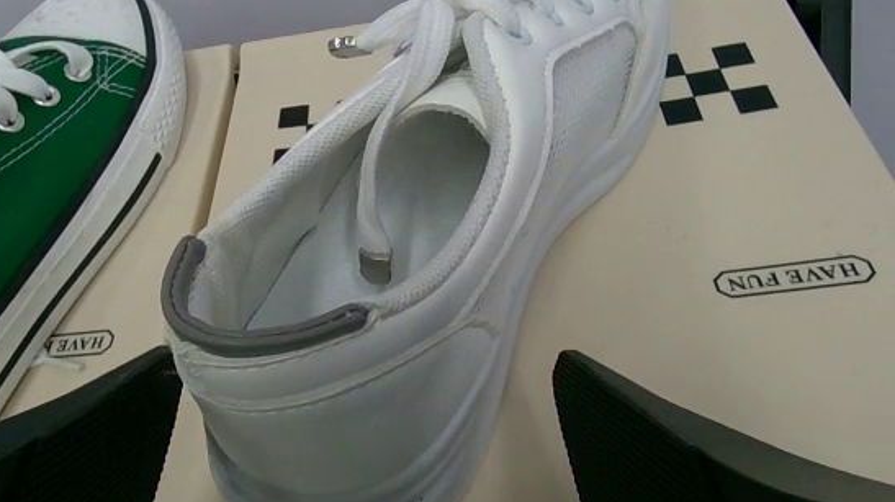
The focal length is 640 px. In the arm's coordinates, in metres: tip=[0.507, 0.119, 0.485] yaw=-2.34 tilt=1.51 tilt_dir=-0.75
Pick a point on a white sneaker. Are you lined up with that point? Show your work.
White sneaker: pixel (537, 22)
Going straight down, the gripper lands at: (390, 430)
Gap right in the picture ≈ 0.050 m
Gap up in the picture ≈ 0.069 m
Picture right, in the arm's axes = (cos(yaw), sin(yaw)) = (cos(-2.34), sin(-2.34)) = (-0.696, -0.718)
Picture up, in the arm's axes = (-sin(yaw), cos(yaw)) = (0.718, -0.696)
Move = gap right × picture right + gap up × picture up = 0.050 × (-0.696, -0.718) + 0.069 × (0.718, -0.696) = (0.015, -0.084) m
Goal = tip + move = (0.507, 0.119) + (0.015, -0.084) = (0.522, 0.035) m
Distance to move = √(0.015² + (-0.084)²) = 0.085 m
Lined up (within 0.02 m)? 0.085 ≥ 0.02, so no
